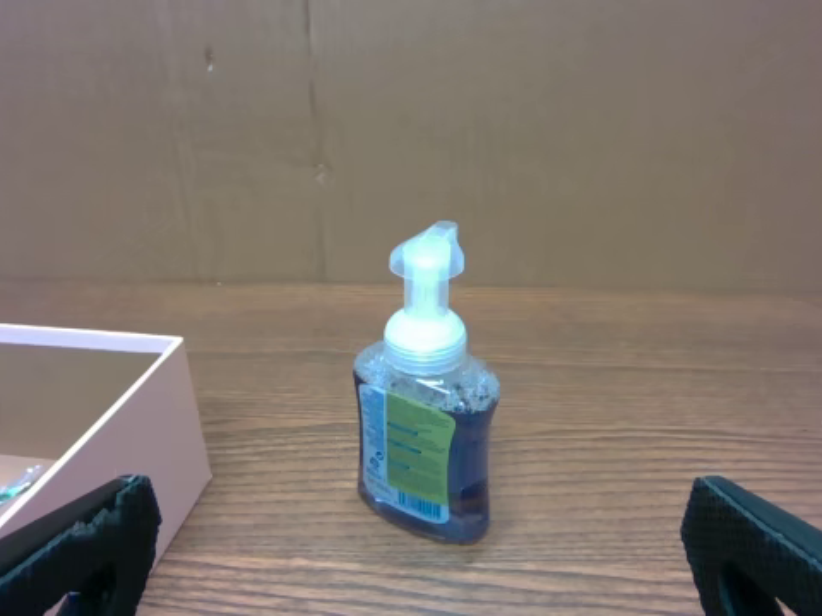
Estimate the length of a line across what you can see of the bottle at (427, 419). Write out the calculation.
True size ≈ 17.1 cm
Opposite edges: (427, 230), (427, 536)
Size in pixels = 536 − 230 = 306 px
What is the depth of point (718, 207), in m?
0.59
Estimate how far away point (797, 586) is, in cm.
6.8
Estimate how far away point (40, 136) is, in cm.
57.3
